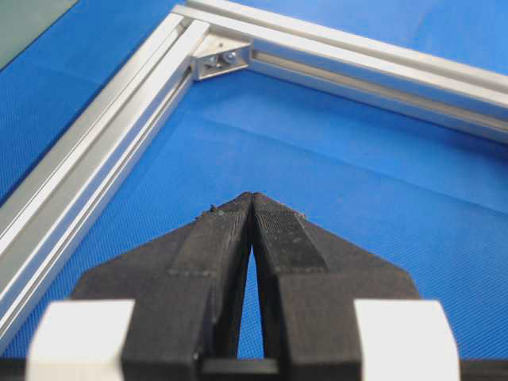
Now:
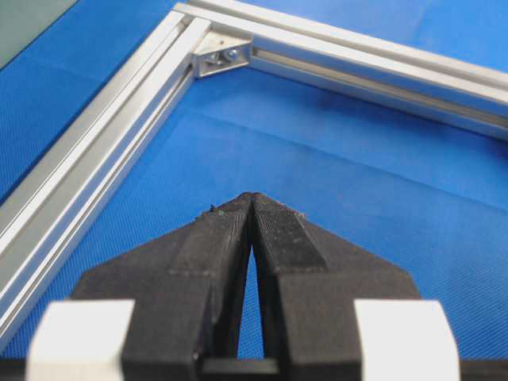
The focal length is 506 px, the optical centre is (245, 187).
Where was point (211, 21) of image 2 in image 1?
[210, 24]
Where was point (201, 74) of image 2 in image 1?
[200, 76]
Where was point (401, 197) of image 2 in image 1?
[401, 201]
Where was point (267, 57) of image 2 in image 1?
[267, 60]
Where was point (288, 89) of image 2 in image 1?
[288, 92]
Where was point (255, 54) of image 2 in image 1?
[254, 57]
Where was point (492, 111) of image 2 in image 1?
[493, 115]
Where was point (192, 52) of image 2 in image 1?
[191, 55]
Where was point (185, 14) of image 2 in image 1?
[184, 16]
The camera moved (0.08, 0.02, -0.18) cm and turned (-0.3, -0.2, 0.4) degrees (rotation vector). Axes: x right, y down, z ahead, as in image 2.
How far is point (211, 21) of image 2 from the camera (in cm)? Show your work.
Same point in image 1: (210, 24)
Lens distortion: small
Corrected for the turn = (210, 24) rotated by (0.3, 0.2, -0.4) degrees = (211, 21)
Parallax in x = 211 - 211 = 0 px, too small to triangulate
Depth ≈ 32.8 cm
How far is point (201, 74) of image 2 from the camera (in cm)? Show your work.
Same point in image 1: (200, 76)
Lens distortion: small
Corrected for the turn = (200, 76) rotated by (0.3, 0.2, -0.4) degrees = (201, 74)
Parallax in x = 201 - 201 = 0 px, too small to triangulate
Depth ≈ 32.5 cm
